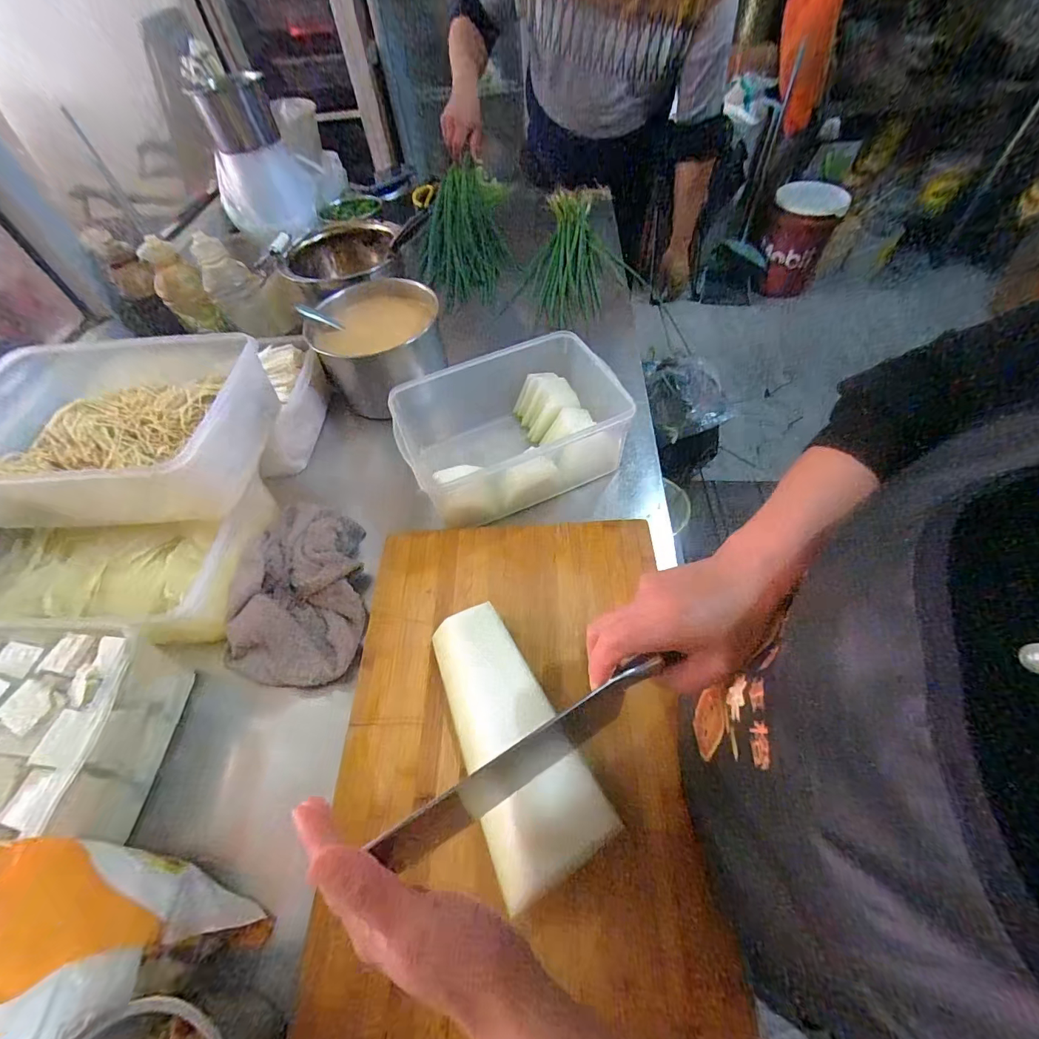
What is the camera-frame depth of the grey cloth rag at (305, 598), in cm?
50.8
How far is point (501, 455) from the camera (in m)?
0.53
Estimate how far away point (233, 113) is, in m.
0.75
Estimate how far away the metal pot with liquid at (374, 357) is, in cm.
70.9
